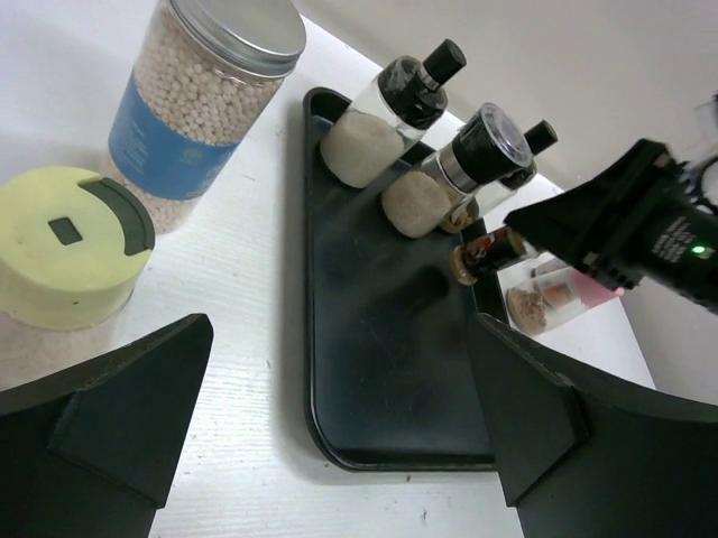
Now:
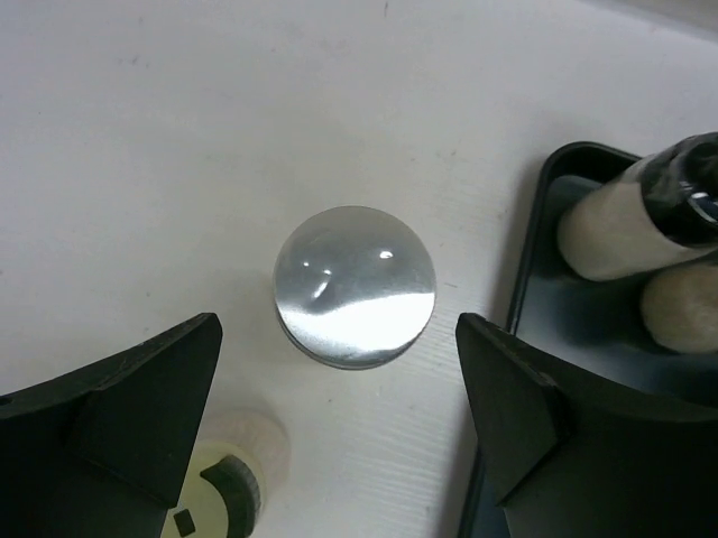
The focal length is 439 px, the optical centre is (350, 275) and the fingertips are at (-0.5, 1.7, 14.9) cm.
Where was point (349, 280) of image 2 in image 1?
out of view
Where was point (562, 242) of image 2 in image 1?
[325, 155]
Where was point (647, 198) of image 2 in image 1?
[385, 91]
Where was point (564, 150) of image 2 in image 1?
[313, 92]
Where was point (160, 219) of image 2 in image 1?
out of view
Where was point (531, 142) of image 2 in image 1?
[286, 86]
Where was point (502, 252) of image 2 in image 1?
[284, 160]
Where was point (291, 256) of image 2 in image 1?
out of view
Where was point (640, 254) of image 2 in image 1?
[384, 143]
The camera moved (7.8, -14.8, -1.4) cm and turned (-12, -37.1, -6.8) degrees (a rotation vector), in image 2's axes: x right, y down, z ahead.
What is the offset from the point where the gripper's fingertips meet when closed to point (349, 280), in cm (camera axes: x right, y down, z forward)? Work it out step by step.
Same point in image 1: out of view, so can't triangulate
Depth by eye: about 15.3 cm
Right of the camera = (x - centre x) * depth / focal length = (349 - 350) * 15.3 / 439 = 0.0 cm
Down from the camera = (y - centre y) * depth / focal length = (280 - 275) * 15.3 / 439 = 0.2 cm
From the fingertips = (right, down, depth) - fingertips = (0.0, 0.2, 15.3) - (-0.5, 1.7, 14.9) = (0.5, -1.5, 0.4) cm
Would the fingertips close on that exact spot? maybe
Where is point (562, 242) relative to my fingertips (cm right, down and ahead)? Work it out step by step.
Same point in image 1: (325, 155)
Lens distortion: small
Corrected for the turn = (325, 155) rotated by (12, 37.1, 6.8) degrees = (688, 21)
Parallax in y = 21 - 242 = -221 px
Pixels from centre = 21 - 275 = -254 px
Depth = (focal length * move down - pixels from centre * move ahead) / parallax = (439 * (-14.8) - (-254) * (-1.4)) / (-221) = (-6497.2 - 355.6) / (-221) = -6852.8 / (-221) = 31.0 cm
Right of the camera = (x - centre x) * depth / focal length = (562 - 350) * 31.0 / 439 = 15.0 cm
Down from the camera = (y - centre y) * depth / focal length = (242 - 275) * 31.0 / 439 = -2.3 cm
From the fingertips = (right, down, depth) - fingertips = (15.0, -2.3, 31.0) - (-0.5, 1.7, 14.9) = (15.5, -4.0, 16.1) cm
Would the fingertips close on that exact spot? no
